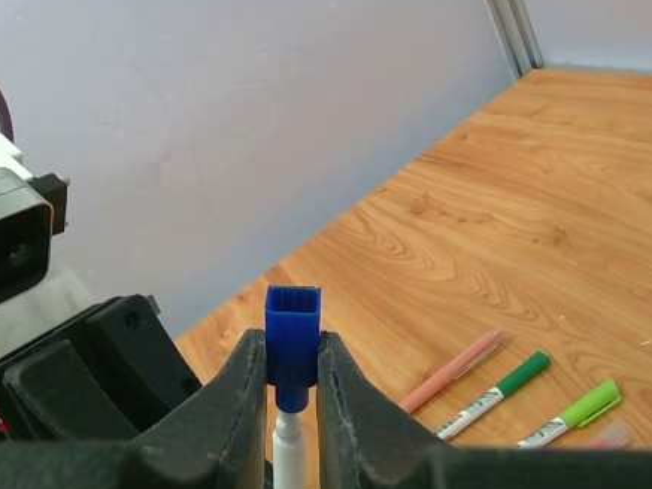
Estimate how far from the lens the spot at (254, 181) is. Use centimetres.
76.0 centimetres.
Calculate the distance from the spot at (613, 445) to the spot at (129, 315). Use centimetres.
29.6 centimetres.
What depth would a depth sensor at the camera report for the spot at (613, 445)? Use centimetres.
34.7 centimetres.
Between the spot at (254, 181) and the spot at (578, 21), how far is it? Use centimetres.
44.7 centimetres.
